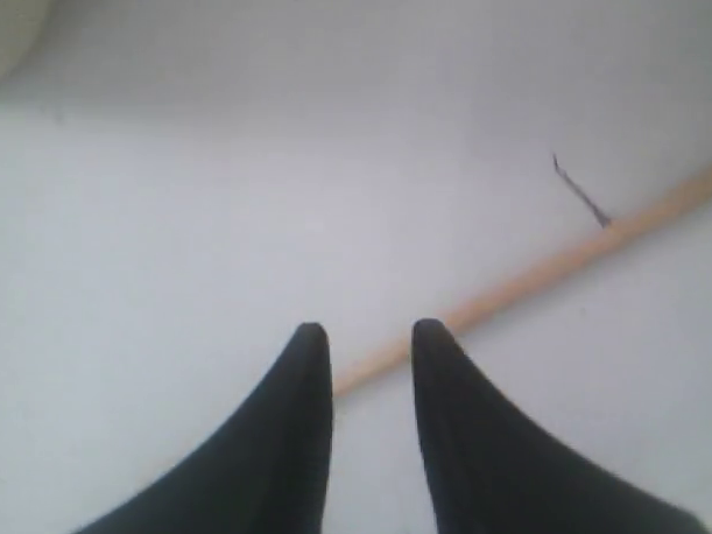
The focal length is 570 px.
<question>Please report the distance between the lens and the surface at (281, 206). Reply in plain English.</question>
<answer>About 19.1 cm.</answer>
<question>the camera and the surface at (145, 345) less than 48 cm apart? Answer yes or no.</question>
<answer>Yes</answer>
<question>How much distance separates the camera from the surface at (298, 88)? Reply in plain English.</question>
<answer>The surface at (298, 88) sits about 18.5 cm away.</answer>
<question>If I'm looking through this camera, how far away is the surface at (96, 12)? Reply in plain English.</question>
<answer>Somewhere near 18.3 cm.</answer>
